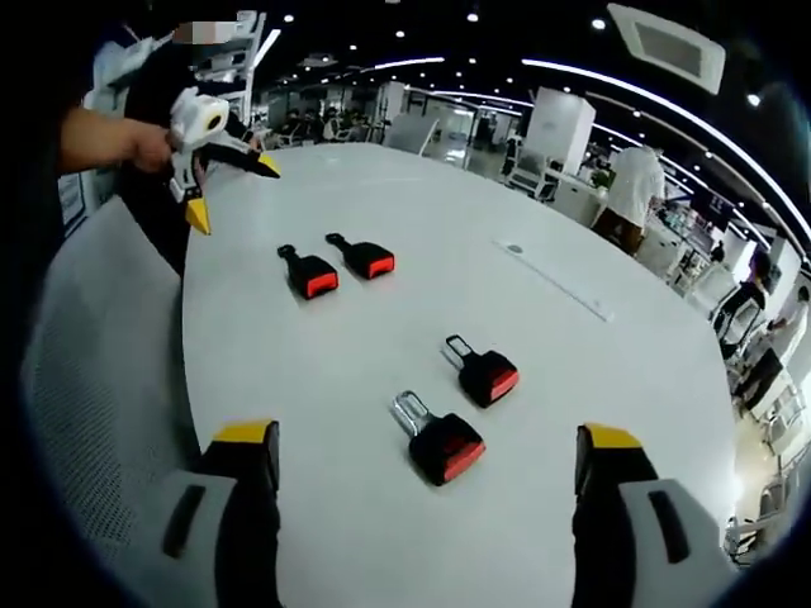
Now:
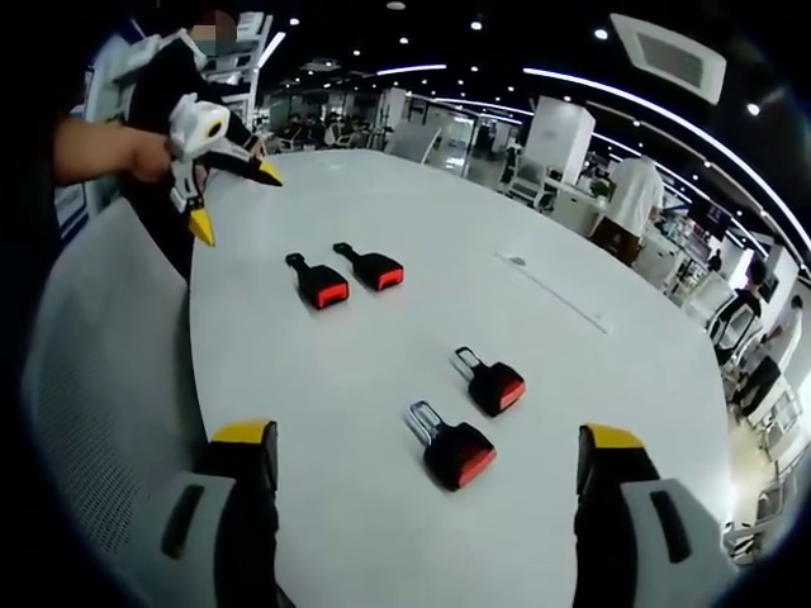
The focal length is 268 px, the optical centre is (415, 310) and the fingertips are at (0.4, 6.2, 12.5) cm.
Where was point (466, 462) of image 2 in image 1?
[453, 456]
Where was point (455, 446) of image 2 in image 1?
[442, 439]
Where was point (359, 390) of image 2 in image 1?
[345, 380]
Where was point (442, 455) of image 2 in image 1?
[429, 448]
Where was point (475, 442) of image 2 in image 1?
[464, 435]
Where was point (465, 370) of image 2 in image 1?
[455, 359]
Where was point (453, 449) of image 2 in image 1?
[439, 441]
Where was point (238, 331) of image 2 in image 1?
[229, 322]
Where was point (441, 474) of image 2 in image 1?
[427, 468]
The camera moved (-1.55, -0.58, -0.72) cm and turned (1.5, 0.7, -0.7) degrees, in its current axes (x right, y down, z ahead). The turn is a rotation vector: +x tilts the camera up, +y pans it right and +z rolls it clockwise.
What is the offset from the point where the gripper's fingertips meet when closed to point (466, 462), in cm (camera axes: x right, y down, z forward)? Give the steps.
Same point in image 1: (453, 456)
Lens distortion: too large to triangulate
Depth by eye: about 18.4 cm
Right of the camera: about 4.0 cm
Down from the camera: about 12.0 cm
From the fingertips = (right, down, depth) - fingertips = (4.0, 12.0, 18.4) - (0.4, 6.2, 12.5) = (3.6, 5.8, 5.9) cm
Between the fingers? no
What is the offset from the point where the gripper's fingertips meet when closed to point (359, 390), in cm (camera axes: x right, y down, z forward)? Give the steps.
Same point in image 1: (345, 380)
Lens distortion: small
With the camera's turn undone = (345, 380) rotated by (-1.5, -0.7, 0.7) degrees = (340, 387)
Disparity in x = 340 - 359 = -19 px
Pixels from centre = 340 - 415 = -75 px
Depth = (focal length * move right - pixels from centre * move ahead) / disparity = (268 * (-1.55) - (-75) * (-0.72)) / (-19) = (-415.4 - 54) / (-19) = -469.4 / (-19) = 24.7 cm
Right of the camera: about -5.4 cm
Down from the camera: about 7.8 cm
From the fingertips = (right, down, depth) - fingertips = (-5.4, 7.8, 24.7) - (0.4, 6.2, 12.5) = (-5.8, 1.6, 12.2) cm
Between the fingers? no
